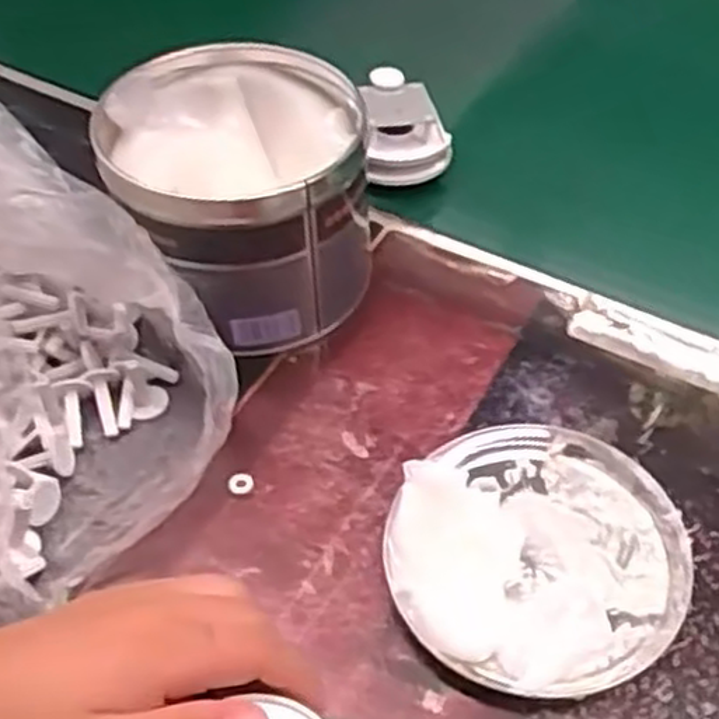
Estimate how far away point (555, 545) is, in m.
0.400
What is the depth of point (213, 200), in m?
0.446
